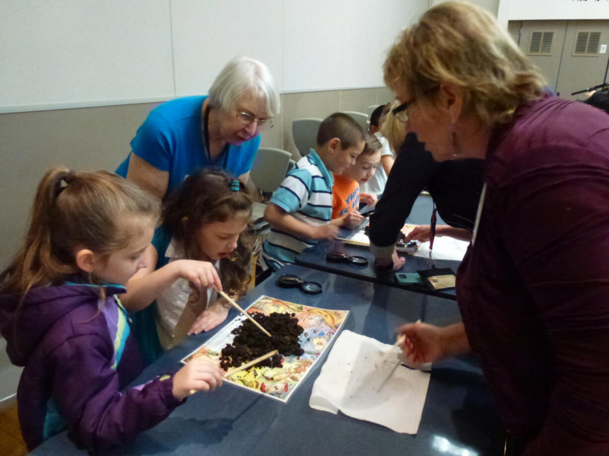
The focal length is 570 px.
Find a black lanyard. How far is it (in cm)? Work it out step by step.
Pixel: (207, 141)
Opposite edges: (205, 108), (225, 169)
Apparent size = √((225 − 205)² + (169 − 108)²) = 64 px
Actual size ≈ 20.4 cm
Distance from the camera = focal length × actual size / apparent size = 570 × 20.4 / 64 = 181.7 cm
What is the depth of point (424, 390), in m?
1.21
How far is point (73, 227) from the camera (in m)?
1.15
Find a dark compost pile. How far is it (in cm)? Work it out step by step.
Pixel: (263, 342)
Opposite edges: (220, 357), (301, 327)
Apparent size = √((301 − 220)² + (357 − 327)²) = 86 px
Actual size ≈ 20.1 cm
Distance from the camera = focal length × actual size / apparent size = 570 × 20.1 / 86 = 133.2 cm
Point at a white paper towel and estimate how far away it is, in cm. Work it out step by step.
Pixel: (371, 385)
Opposite edges: (325, 364), (422, 407)
Apparent size = √((422 − 325)² + (407 − 364)²) = 106 px
Actual size ≈ 22.6 cm
Distance from the camera = focal length × actual size / apparent size = 570 × 22.6 / 106 = 121.5 cm
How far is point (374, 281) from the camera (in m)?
1.69
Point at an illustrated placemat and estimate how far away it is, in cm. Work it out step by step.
Pixel: (292, 364)
Opposite edges: (184, 363), (348, 313)
Apparent size = √((348 − 184)² + (363 − 313)²) = 171 px
Actual size ≈ 39.8 cm
Distance from the camera = focal length × actual size / apparent size = 570 × 39.8 / 171 = 132.7 cm
